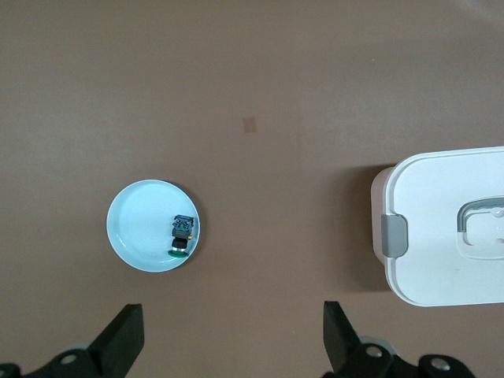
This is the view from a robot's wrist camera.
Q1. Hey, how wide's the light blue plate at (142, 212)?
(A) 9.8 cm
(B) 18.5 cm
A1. (B)

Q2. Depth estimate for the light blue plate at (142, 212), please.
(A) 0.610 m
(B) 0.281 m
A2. (A)

